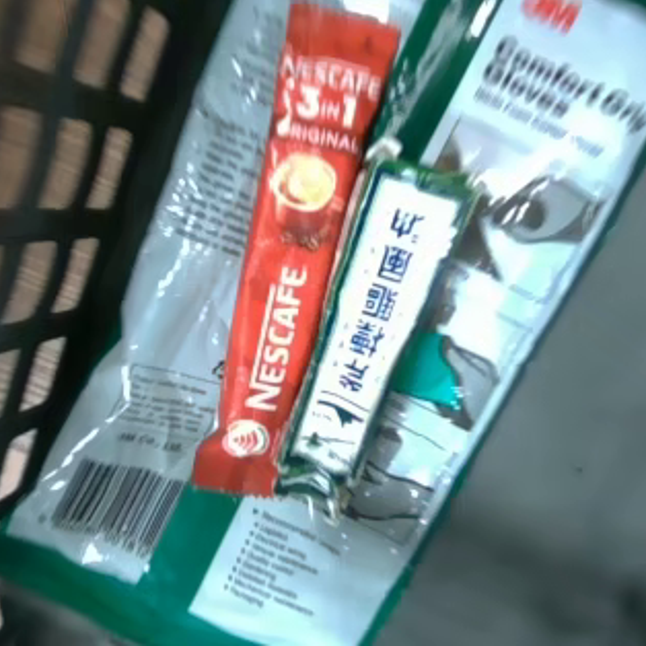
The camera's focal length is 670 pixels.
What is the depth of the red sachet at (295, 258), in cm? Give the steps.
Real size ≈ 15.4 cm
Edge pixels: (246, 494), (347, 13)
Size in the image = √((347 − 246)² + (494 − 13)²) = 491 px
Distance = focal length × real size ÷ size in the image = 670 × 15.4 ÷ 491 = 21.0 cm
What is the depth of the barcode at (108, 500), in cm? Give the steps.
Real size ≈ 3.6 cm
Edge pixels: (68, 488), (168, 520)
Size in the image = √((168 − 68)² + (520 − 488)²) = 105 px
Distance = focal length × real size ÷ size in the image = 670 × 3.6 ÷ 105 = 23.0 cm
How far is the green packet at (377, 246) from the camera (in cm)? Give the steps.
Real size ≈ 12.7 cm
Edge pixels: (179, 142), (541, 333)
Size in the image = √((541 − 179)² + (333 − 142)²) = 409 px
Distance = focal length × real size ÷ size in the image = 670 × 12.7 ÷ 409 = 20.8 cm
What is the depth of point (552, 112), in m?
0.196
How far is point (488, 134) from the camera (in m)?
0.201
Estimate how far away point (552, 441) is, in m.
0.220
